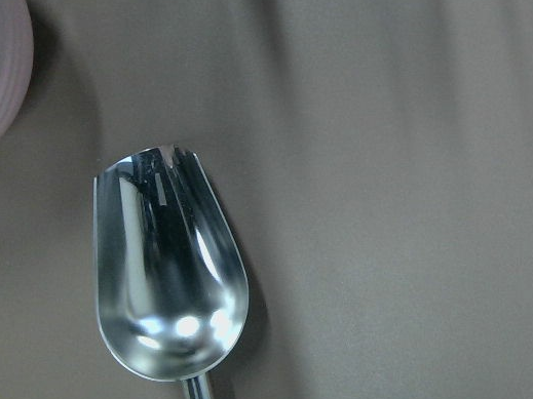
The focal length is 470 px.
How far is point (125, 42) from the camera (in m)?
0.319
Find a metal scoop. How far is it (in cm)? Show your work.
Pixel: (173, 290)
Edge pixels: (166, 146), (175, 379)
Size in pixels = sqrt((175 - 166)^2 + (379 - 146)^2) = 233 px
True size ≈ 14.8 cm
Depth = focal length * true size / size in pixels = 470 * 14.8 / 233 = 29.9 cm
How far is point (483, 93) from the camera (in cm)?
31.7
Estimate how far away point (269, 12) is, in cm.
31.5
